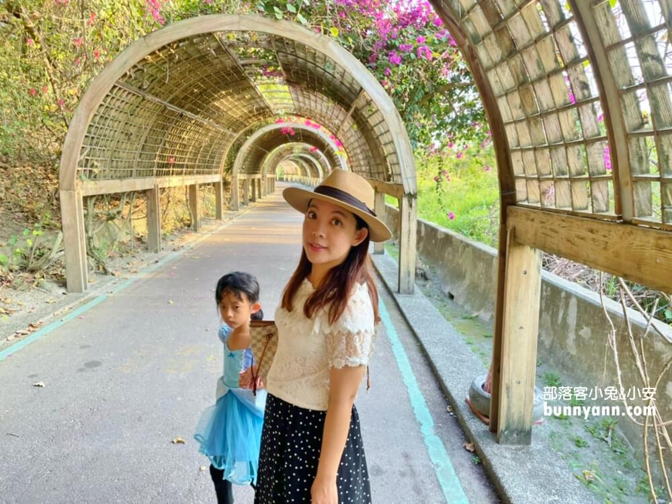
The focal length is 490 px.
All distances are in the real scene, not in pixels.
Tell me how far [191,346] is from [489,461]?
3156 mm

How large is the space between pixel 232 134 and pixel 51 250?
32.8ft

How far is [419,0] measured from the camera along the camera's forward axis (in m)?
7.13

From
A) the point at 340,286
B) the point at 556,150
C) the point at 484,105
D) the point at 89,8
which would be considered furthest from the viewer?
the point at 89,8

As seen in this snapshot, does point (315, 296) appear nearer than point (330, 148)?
Yes

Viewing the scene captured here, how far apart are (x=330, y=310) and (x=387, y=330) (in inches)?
168

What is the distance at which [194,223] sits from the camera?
13.8m

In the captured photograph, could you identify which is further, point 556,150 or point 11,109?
point 11,109

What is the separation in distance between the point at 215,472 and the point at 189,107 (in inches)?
381

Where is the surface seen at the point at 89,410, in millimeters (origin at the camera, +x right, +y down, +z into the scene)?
(-1829, 1172, 3637)

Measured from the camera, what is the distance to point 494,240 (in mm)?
8773

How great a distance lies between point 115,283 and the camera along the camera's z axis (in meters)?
7.51

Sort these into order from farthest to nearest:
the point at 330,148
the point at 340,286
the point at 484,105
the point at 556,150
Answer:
the point at 330,148 → the point at 484,105 → the point at 556,150 → the point at 340,286

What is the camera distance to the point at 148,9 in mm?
7762

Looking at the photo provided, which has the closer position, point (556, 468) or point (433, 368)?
point (556, 468)

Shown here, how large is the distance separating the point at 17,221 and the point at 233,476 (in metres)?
7.94

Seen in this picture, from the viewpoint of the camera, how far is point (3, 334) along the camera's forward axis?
16.6ft

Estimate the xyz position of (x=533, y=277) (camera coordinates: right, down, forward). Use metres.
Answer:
(1.22, 0.16, 3.03)

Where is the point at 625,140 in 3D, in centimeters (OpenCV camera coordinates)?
(115, -45, 196)

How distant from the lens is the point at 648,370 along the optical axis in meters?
3.21

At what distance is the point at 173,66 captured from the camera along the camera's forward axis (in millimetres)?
8023

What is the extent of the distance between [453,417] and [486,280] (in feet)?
9.94

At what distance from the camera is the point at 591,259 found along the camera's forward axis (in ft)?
7.38
